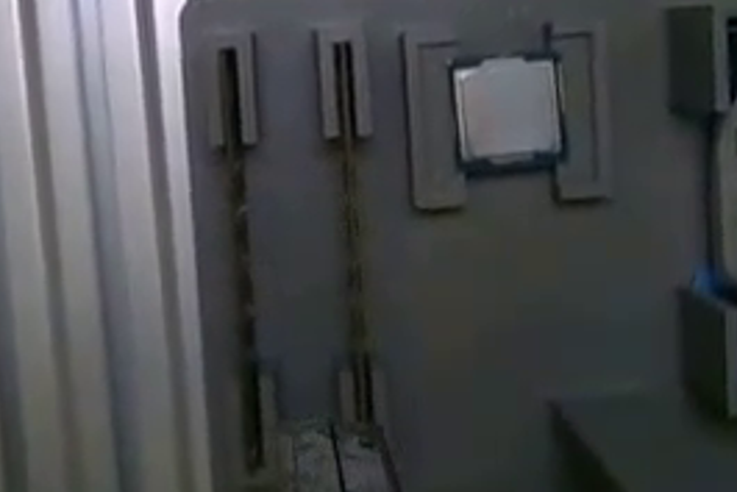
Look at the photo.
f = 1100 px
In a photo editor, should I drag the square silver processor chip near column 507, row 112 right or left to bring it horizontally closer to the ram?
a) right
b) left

b

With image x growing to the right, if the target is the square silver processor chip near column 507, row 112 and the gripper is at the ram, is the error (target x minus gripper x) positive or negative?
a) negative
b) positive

b

